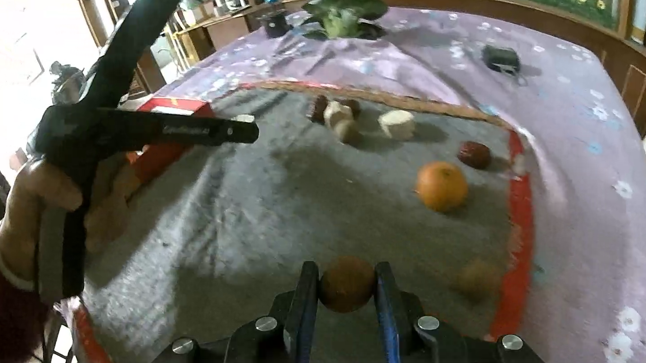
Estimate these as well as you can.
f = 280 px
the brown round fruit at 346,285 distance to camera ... 106 mm.
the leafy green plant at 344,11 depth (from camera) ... 379 mm.
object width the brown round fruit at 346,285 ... 21 mm.
